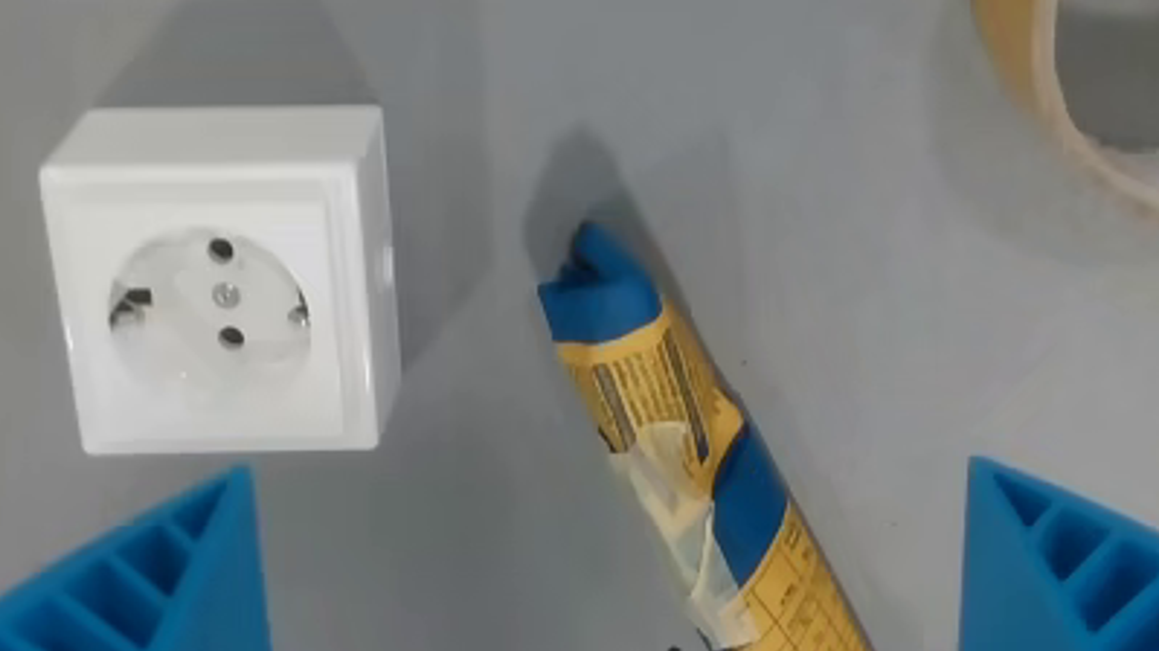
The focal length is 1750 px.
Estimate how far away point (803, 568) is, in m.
0.409
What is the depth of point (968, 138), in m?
0.383
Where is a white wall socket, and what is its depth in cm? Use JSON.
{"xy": [222, 233], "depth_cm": 35.2}
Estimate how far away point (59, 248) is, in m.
0.345
